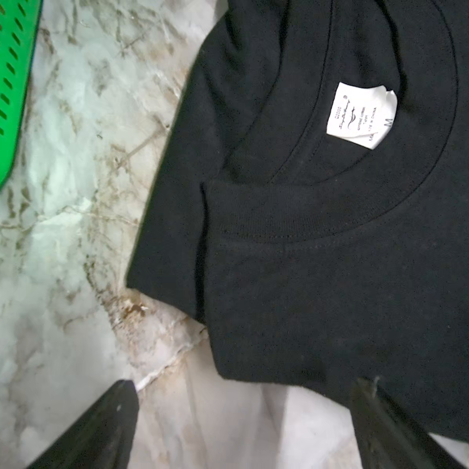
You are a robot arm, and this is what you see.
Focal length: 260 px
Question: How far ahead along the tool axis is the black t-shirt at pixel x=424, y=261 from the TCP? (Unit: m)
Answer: That'd be 0.05 m.

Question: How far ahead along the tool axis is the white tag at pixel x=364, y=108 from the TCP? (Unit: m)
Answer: That'd be 0.10 m.

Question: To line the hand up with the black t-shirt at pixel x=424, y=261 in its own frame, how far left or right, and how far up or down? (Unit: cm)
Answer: You'd move 9 cm to the right and 2 cm up.

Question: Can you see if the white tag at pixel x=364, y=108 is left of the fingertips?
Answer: Nope

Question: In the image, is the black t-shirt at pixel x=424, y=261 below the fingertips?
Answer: Nope.

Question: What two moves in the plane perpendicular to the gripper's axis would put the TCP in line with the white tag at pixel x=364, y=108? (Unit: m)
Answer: Aligning the claw with the white tag at pixel x=364, y=108 in the tool frame takes 0.06 m to the right and 0.08 m up.

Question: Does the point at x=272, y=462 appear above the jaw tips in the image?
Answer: Nope.

